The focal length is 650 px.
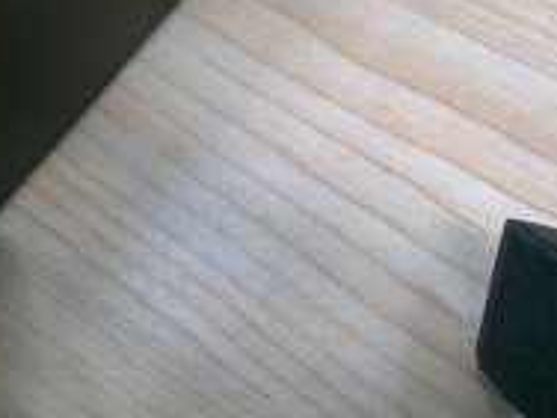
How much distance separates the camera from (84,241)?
0.347ft

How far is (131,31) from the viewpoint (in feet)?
0.392

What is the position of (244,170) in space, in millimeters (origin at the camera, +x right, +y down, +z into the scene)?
(-7, -7, 117)

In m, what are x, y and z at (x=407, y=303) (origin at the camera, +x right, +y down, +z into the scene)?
(0.020, 0.015, 0.109)

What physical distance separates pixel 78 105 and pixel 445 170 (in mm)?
68

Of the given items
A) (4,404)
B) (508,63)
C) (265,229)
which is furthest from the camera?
(508,63)

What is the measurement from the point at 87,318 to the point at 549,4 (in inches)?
4.58

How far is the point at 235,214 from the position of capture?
0.113 meters

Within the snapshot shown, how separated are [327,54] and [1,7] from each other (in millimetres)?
70

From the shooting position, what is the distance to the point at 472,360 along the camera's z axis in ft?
0.349

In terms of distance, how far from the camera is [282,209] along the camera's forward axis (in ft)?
0.376

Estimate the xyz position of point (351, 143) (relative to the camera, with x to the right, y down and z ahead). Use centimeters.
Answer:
(1.3, -1.2, 12.4)

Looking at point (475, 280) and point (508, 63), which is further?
point (508, 63)

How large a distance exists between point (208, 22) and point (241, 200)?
0.043m

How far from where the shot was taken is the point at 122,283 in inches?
4.06

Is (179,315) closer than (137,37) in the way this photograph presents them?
Yes

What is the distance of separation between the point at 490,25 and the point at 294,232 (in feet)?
0.216

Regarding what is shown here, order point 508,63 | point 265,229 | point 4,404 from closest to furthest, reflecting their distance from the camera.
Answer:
1. point 4,404
2. point 265,229
3. point 508,63

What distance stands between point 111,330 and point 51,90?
4.1 centimetres

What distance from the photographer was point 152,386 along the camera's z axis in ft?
0.314

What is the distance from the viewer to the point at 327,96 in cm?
12.9

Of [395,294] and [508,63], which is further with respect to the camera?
[508,63]

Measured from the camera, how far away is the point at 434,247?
11.5 cm
